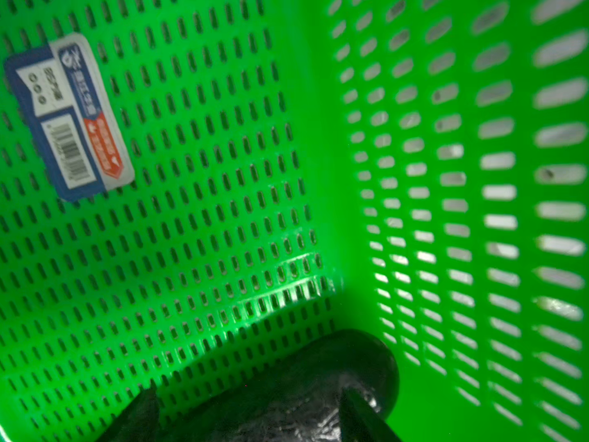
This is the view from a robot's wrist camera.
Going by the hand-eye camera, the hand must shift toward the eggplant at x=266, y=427 down.
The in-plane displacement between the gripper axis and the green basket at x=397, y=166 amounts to 6 centimeters to the right and 7 centimeters up.
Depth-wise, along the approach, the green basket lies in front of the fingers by 5 centimeters.
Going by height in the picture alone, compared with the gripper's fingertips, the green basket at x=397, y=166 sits higher.
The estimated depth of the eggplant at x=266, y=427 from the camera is 13 centimeters.
